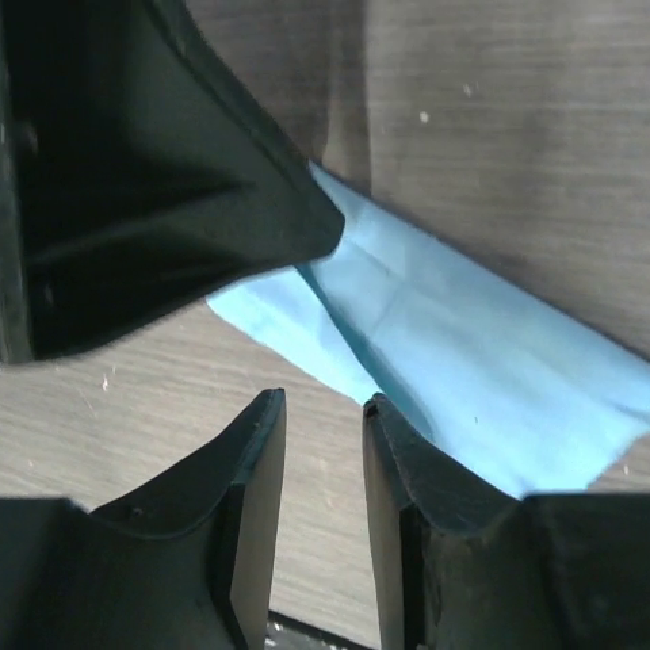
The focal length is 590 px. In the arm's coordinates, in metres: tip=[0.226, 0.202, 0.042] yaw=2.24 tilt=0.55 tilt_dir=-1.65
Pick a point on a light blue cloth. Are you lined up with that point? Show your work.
Light blue cloth: pixel (392, 317)
Going straight down, the gripper lands at: (366, 344)
Error right in the picture: about 0.007 m
Error up in the picture: about 0.011 m
Picture right, in the arm's axes = (cos(yaw), sin(yaw)) = (cos(2.24), sin(2.24)) = (-0.620, 0.784)
Picture up, in the arm's axes = (-sin(yaw), cos(yaw)) = (-0.784, -0.620)
Move = error right * picture right + error up * picture up = 0.007 * (-0.620, 0.784) + 0.011 * (-0.784, -0.620) = (-0.013, -0.001) m
Target = tip + move = (0.226, 0.202) + (-0.013, -0.001) = (0.213, 0.201) m
Length of the move = sqrt((-0.013)^2 + (-0.001)^2) = 0.013 m
Lined up (within 0.02 m)? 0.013 < 0.02, so yes
